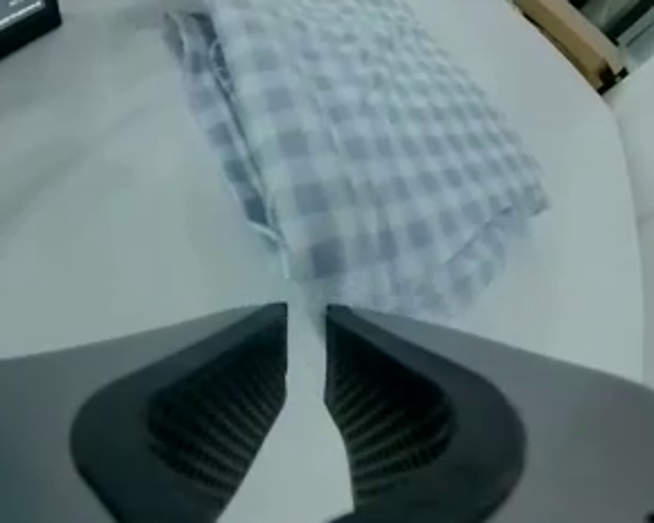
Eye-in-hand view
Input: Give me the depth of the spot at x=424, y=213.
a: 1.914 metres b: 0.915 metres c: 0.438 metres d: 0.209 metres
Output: d
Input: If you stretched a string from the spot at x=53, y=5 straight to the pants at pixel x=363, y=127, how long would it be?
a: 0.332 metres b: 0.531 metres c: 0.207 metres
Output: c
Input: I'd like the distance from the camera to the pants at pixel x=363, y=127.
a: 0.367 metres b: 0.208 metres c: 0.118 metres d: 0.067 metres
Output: b
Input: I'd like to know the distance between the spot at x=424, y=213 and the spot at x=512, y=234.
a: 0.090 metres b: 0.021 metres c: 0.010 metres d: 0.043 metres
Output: a
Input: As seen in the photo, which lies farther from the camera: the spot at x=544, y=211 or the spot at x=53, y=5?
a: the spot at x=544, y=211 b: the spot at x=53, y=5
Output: a
